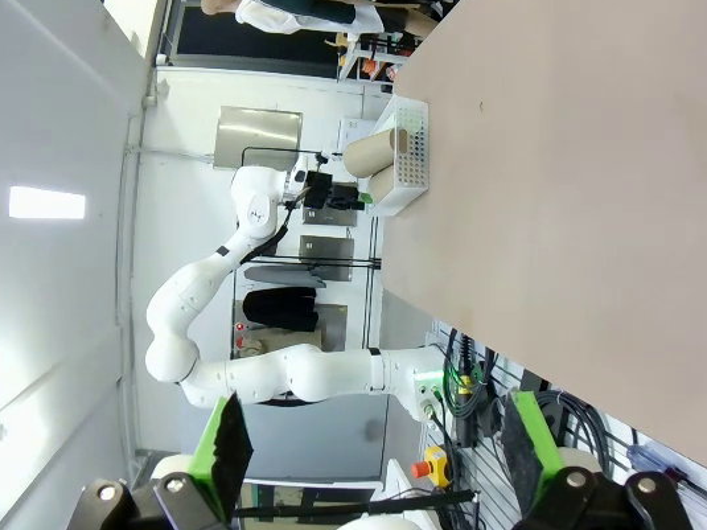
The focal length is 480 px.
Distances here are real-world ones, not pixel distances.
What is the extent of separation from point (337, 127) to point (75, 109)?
93.75 inches

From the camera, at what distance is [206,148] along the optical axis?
4.185m

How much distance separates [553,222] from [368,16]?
2.163 m

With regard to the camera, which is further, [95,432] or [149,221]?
[149,221]

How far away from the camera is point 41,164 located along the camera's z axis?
235.1cm

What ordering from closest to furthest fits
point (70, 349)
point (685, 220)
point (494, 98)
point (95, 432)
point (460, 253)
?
point (685, 220)
point (494, 98)
point (460, 253)
point (70, 349)
point (95, 432)

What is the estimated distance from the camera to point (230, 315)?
14.074 ft

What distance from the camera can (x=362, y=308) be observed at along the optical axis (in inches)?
177.84

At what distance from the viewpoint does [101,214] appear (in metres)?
3.453

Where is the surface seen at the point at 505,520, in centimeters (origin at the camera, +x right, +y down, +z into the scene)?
(28.8, 49.2, 80.0)

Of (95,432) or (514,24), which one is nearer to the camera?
(514,24)

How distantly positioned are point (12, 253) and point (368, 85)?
11.082 feet

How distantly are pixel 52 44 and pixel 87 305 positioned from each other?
201.7 centimetres

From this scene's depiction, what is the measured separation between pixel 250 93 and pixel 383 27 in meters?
2.141

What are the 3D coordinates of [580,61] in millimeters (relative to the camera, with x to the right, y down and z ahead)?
(242, -219, 441)

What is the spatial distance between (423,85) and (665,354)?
82.1cm

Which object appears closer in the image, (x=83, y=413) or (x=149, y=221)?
(x=83, y=413)

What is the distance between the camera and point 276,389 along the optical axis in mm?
1079

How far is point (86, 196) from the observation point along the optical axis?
310.5cm

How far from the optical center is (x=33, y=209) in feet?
7.679

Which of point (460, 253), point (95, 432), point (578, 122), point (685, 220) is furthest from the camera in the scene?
point (95, 432)

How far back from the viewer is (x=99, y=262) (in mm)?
3548

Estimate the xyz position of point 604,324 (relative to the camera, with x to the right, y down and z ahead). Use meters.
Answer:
(0.235, 0.056, 0.406)
